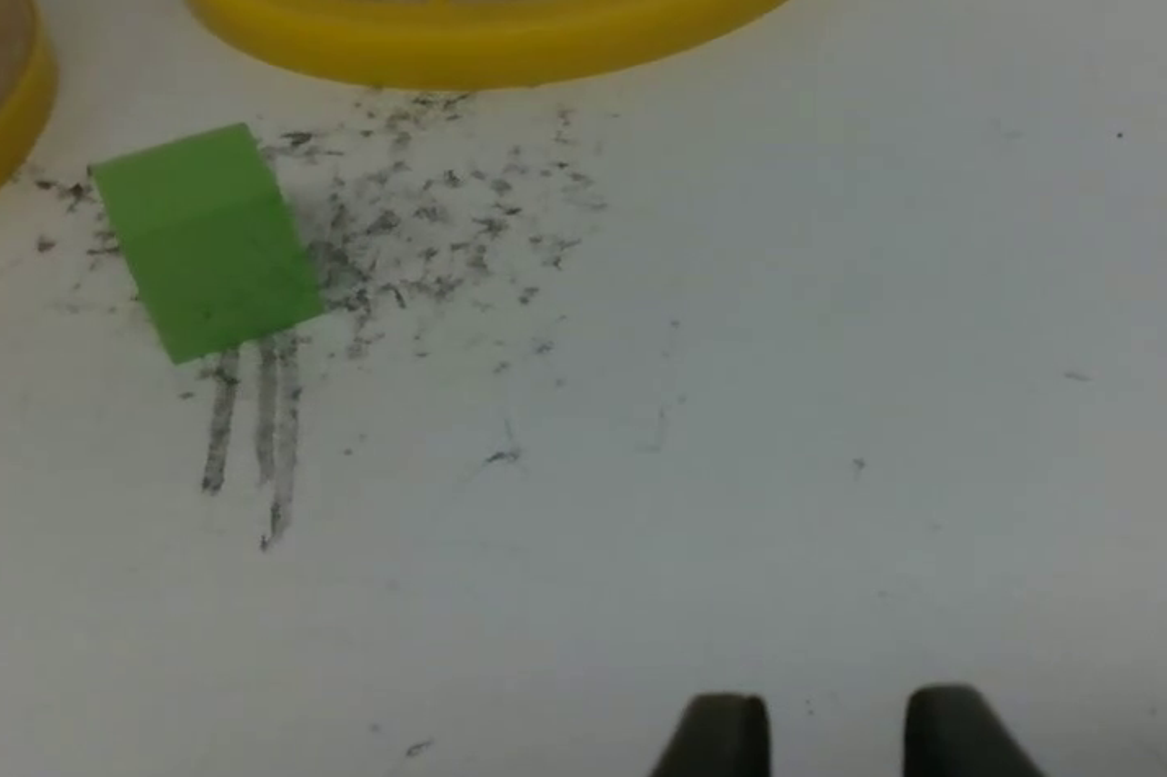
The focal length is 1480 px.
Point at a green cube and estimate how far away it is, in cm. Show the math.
Pixel: (191, 198)
Edge pixels: (170, 142), (249, 340)
Span in the image = sqrt((249 - 170)^2 + (340 - 142)^2) = 213 px
Actual span: about 4.2 cm
Depth = focal length * actual span / span in the image = 1480 * 4.2 / 213 = 29.2 cm
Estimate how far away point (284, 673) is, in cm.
24.9
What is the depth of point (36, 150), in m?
0.366
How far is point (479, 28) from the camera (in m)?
0.357
